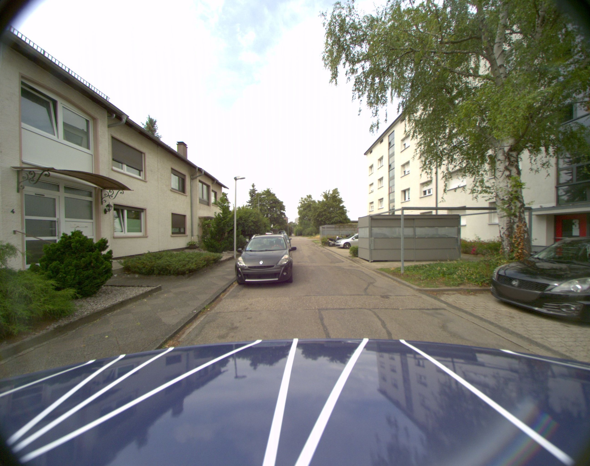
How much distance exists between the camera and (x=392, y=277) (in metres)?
7.25

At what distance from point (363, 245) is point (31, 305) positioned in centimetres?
1063

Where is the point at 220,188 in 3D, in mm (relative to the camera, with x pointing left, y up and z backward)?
(7694, 4685, -20985)

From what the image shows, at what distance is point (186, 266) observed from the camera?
6.79 metres

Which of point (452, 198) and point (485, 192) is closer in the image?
point (485, 192)

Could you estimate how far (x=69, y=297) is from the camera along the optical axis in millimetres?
3684

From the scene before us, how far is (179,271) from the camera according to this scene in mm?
6358

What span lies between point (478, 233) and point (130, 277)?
18.4 m

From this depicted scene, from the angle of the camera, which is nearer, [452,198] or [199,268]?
[199,268]

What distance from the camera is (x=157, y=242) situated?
11251 mm

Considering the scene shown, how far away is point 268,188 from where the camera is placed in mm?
47330

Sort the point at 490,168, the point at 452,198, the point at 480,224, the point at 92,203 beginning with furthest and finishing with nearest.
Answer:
the point at 452,198
the point at 480,224
the point at 92,203
the point at 490,168

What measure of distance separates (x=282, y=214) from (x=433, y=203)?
3340 centimetres

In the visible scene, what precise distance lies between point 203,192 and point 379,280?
1462 centimetres

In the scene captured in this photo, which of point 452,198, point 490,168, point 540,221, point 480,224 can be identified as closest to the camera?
point 490,168

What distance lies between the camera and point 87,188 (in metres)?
6.77

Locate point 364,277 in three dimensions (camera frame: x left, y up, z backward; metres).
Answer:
(-2.60, -1.58, -7.86)

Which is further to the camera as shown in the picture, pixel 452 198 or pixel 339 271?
pixel 452 198

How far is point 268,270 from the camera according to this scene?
217 inches

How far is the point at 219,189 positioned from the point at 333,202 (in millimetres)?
16388

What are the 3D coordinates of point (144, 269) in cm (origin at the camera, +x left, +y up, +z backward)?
(461, -103, -629)

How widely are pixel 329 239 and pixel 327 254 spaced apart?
668cm

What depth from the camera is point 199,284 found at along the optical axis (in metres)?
6.56
